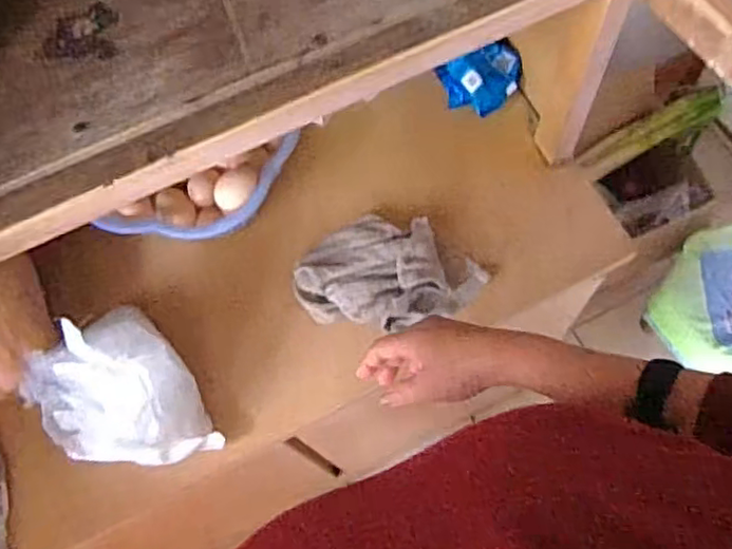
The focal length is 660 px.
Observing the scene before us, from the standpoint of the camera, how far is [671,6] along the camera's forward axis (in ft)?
1.602

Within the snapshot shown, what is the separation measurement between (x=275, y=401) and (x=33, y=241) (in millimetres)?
331

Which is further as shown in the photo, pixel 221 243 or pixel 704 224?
pixel 704 224

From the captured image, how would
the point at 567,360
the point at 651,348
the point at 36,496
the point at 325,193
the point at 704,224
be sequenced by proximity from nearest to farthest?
1. the point at 567,360
2. the point at 36,496
3. the point at 325,193
4. the point at 704,224
5. the point at 651,348

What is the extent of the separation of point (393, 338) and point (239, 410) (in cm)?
24.9

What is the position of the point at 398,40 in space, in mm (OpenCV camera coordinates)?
(26, -182, 514)

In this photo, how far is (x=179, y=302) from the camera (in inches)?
31.23

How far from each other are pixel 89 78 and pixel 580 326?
1.220 meters

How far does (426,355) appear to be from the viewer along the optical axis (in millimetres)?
541

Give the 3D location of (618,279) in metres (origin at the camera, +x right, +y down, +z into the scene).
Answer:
(0.559, 0.011, 1.438)

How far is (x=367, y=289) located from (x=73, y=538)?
40.7 cm

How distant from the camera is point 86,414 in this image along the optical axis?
681 mm

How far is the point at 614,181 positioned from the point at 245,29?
1.205 m

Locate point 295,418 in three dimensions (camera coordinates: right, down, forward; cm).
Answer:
(-7.8, 16.0, 73.6)

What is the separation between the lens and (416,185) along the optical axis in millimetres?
846

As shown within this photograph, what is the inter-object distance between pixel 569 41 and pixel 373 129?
275mm

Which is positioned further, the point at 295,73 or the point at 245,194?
the point at 245,194

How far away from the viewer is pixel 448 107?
849 millimetres

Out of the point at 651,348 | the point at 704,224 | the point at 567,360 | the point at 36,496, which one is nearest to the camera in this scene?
the point at 567,360

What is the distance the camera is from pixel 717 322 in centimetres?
122.3

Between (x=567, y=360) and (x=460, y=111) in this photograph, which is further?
(x=460, y=111)

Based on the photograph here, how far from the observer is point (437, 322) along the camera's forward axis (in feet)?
1.778

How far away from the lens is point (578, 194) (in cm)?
80.2
